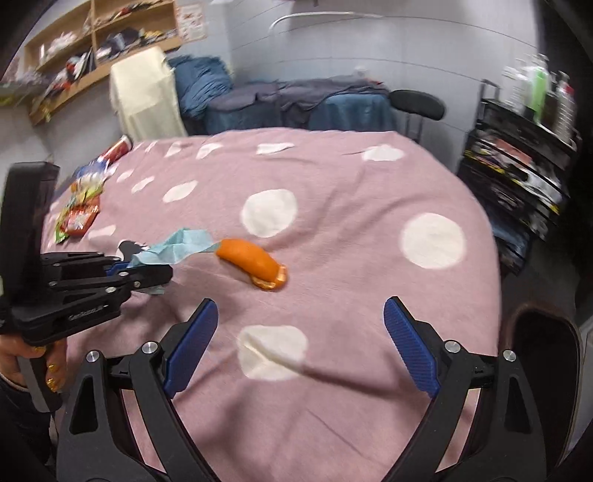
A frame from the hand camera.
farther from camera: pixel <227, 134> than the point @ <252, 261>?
yep
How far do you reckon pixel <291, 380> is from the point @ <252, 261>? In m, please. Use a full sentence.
The estimated distance from the point @ <252, 261> to pixel <291, 380> is 0.13 m.
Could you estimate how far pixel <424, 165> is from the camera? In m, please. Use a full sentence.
Seen from the camera, pixel <424, 165> lies at a depth of 0.28 m.
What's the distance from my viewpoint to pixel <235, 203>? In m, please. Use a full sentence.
The camera depth at pixel <235, 203> is 0.29 m.
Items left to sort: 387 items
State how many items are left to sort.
387 items
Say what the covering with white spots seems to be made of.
It seems to be made of soft fabric.
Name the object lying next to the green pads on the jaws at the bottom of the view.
The pads on those jaws are blue, not green, and nothing is lying right next to them.
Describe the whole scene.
A pink cloth with white spots covers a large surface, with an orange object and a light blue piece of material lying on it near a second hand-held gripper. Colorful packets sit along the left edge, and a black rack holding bottles stands on the right. Behind are a pale wall, a wooden shelf unit, blue fabric and a black stool seat.
